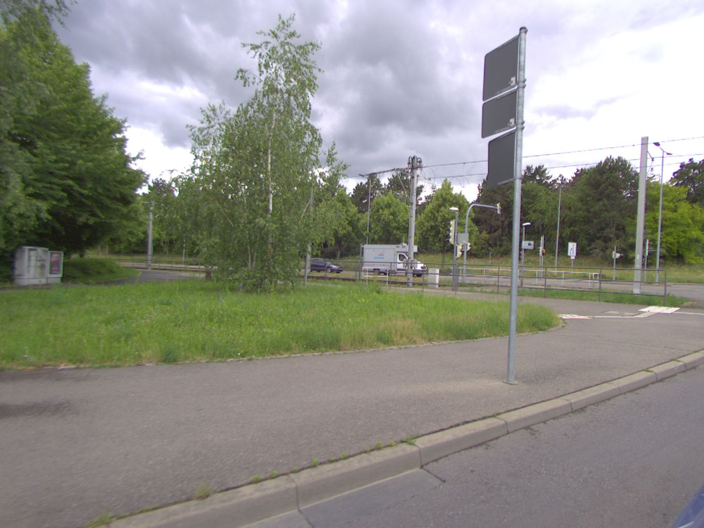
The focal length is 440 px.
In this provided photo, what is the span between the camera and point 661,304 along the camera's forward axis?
15.3 meters

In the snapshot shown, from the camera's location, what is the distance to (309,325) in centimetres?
740

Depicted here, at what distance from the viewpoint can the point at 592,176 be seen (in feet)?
204

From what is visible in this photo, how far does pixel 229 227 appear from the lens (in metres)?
12.8

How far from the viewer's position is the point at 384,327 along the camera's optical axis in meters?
7.60

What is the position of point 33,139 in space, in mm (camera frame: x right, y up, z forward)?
(-13242, 4972, 18843)

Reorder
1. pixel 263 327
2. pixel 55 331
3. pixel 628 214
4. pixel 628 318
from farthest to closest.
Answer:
pixel 628 214 > pixel 628 318 > pixel 263 327 > pixel 55 331

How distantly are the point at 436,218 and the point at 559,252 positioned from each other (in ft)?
56.9

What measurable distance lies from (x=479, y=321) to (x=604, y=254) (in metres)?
64.0

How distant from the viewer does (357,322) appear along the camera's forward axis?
7564 mm

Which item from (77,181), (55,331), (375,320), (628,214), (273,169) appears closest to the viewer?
(55,331)

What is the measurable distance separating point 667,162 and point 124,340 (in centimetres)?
4323

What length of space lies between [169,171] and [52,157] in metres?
4.64

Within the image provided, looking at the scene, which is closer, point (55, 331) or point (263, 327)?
point (55, 331)

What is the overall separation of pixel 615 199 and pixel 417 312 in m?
62.5

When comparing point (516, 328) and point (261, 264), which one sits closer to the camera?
point (516, 328)

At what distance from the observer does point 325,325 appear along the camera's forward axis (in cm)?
769

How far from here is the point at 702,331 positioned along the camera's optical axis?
846cm

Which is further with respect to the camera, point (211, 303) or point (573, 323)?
point (573, 323)

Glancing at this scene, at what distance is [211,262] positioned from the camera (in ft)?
45.6

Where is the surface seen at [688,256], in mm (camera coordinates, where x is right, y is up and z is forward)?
(46844, 986, 59225)

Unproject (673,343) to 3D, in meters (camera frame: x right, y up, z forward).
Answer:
(5.42, -1.29, 7.21)

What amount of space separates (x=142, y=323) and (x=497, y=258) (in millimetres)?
67094
